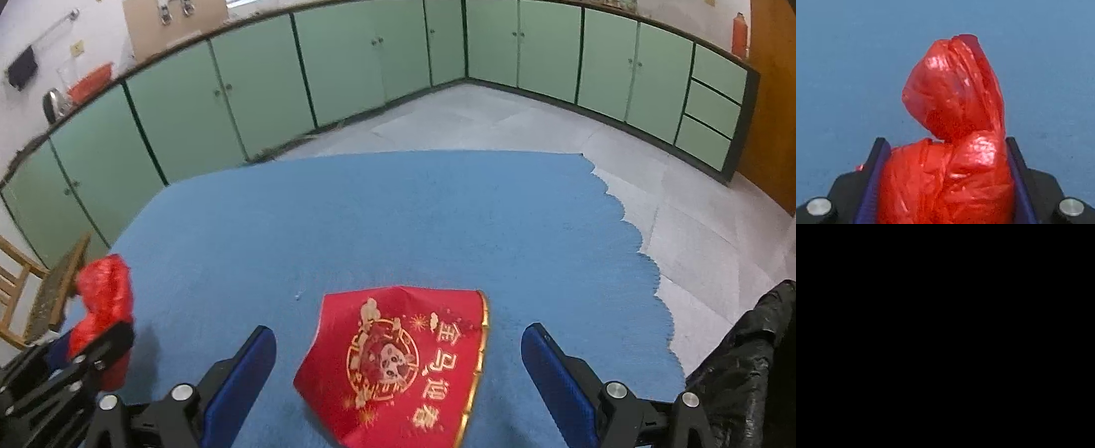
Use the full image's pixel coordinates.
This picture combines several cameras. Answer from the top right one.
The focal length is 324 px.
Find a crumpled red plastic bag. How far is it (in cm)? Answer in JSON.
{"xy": [946, 187], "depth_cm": 9.4}
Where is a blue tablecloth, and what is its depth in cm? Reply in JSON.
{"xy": [818, 61], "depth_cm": 22.4}
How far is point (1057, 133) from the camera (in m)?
0.186
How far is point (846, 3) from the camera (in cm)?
28.6
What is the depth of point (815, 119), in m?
0.185
